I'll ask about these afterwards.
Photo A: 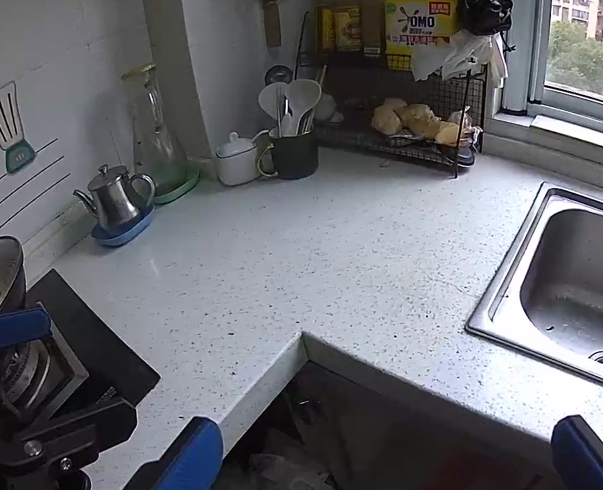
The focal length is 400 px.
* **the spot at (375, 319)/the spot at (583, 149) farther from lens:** spot at (583, 149)
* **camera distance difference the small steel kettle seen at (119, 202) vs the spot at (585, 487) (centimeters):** 58
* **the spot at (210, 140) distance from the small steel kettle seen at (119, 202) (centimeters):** 22
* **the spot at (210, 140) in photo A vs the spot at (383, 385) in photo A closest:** spot at (383, 385) in photo A
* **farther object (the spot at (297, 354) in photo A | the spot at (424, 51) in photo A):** spot at (424, 51) in photo A
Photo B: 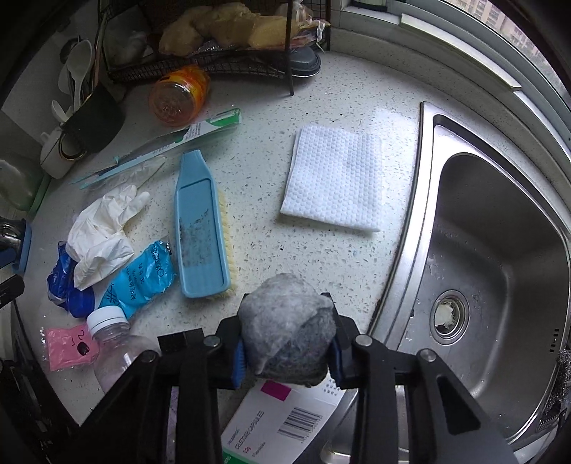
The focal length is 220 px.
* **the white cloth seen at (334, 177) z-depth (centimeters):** 17
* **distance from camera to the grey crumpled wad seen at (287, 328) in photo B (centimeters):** 9
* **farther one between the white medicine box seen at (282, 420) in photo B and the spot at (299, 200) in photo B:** spot at (299, 200) in photo B
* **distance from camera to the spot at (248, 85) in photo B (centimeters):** 21
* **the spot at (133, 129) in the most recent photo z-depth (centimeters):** 22
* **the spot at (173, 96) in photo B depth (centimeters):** 17
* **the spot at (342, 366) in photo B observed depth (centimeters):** 7
